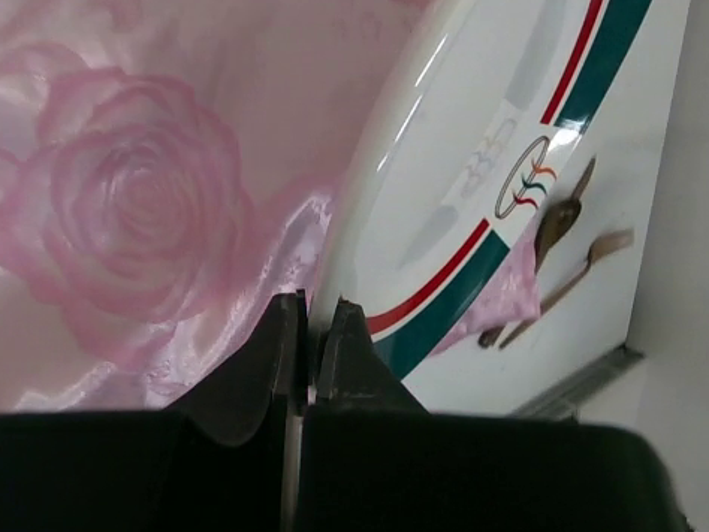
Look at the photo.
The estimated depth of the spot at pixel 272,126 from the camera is 12.1 inches.
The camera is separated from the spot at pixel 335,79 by 12.7 inches.
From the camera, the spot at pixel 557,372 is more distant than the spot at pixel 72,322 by 15.8 inches.
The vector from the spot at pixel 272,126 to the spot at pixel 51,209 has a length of 4.6 inches.
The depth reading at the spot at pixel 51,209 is 9.6 inches.
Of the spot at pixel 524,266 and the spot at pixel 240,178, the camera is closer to the spot at pixel 240,178.
